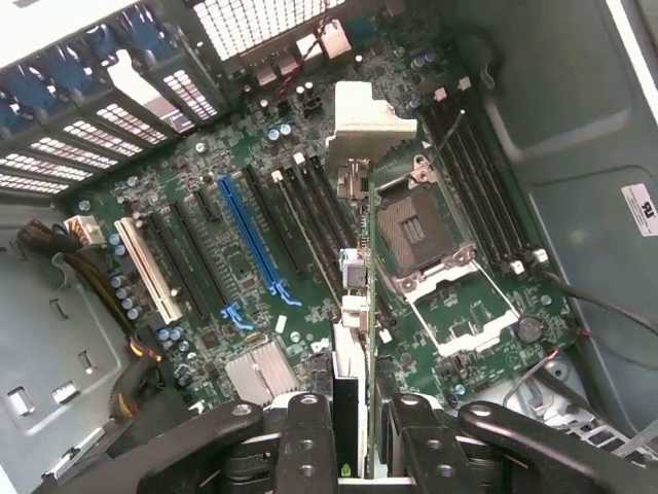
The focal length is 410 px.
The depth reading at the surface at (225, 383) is 32.1 cm.
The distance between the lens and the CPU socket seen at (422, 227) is 31.8 cm.
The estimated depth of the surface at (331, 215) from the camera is 31.4 cm.
